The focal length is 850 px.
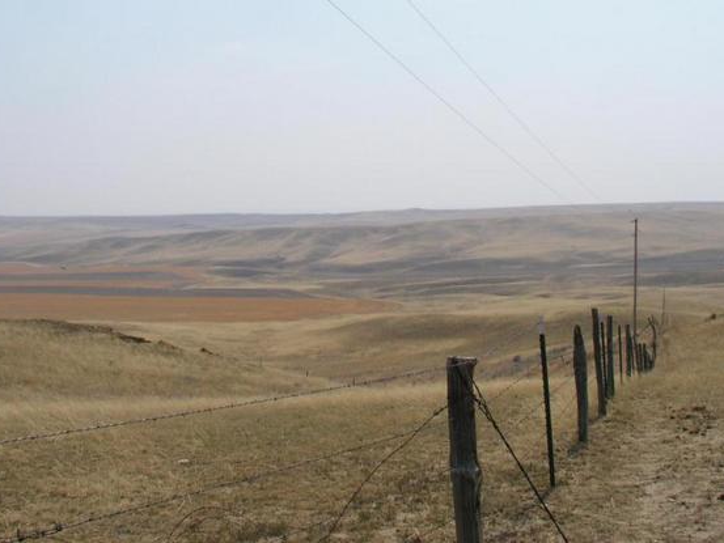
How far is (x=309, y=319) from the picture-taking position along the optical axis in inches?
2716

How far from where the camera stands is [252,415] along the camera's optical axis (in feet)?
62.7

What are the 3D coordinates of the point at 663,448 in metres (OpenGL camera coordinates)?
(4.81, -2.82, -13.63)

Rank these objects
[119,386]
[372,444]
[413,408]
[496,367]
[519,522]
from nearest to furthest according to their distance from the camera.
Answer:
[519,522]
[372,444]
[413,408]
[119,386]
[496,367]

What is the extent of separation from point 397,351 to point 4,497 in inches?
1407

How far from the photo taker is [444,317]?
53.4 m

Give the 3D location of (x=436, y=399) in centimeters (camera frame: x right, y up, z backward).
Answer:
(182, -313, -2067)

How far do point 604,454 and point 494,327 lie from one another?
36.4m

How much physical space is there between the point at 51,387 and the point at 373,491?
1647cm

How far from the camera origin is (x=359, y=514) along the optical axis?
1068 cm

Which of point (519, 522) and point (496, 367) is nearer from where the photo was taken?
point (519, 522)

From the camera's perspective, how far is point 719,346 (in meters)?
32.1

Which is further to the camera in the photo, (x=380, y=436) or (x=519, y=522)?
(x=380, y=436)

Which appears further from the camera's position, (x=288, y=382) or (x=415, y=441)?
(x=288, y=382)

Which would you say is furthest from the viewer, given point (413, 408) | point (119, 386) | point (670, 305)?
point (670, 305)

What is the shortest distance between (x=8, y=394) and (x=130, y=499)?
503 inches

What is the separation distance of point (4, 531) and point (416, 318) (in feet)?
145

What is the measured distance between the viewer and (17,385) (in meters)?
25.0

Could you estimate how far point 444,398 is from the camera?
812 inches

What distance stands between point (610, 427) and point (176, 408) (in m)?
10.5

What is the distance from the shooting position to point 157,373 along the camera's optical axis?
28.9 metres

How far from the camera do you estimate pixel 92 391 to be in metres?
25.7

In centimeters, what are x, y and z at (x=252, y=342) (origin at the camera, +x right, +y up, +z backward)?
(-730, -469, -5597)
